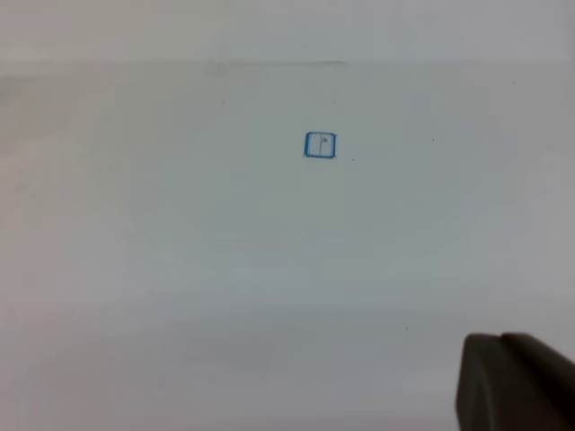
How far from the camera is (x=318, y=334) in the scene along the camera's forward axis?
356mm

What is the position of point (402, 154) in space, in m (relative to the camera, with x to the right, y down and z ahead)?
(0.108, -0.066, 0.474)

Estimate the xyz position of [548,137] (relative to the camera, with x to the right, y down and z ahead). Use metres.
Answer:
(0.239, -0.083, 0.487)

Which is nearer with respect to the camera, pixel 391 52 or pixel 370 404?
pixel 370 404

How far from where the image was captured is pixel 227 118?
19.81 inches

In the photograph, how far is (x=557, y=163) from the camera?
469 millimetres

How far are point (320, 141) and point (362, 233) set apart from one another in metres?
0.107

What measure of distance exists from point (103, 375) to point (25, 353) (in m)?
0.052

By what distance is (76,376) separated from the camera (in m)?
0.327

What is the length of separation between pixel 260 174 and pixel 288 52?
16.0 centimetres

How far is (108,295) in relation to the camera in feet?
1.216

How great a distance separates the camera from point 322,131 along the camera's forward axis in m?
0.493

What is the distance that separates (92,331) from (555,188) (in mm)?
375

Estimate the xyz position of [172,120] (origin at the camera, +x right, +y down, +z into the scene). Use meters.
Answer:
(-0.097, -0.101, 0.501)

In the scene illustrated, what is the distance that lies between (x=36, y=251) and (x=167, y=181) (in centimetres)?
11.4

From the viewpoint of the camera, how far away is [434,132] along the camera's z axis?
49.0 centimetres

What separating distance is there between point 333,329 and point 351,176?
151 mm

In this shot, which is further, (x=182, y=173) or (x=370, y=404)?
(x=182, y=173)

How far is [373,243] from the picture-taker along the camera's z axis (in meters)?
0.414

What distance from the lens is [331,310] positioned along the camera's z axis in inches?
14.59
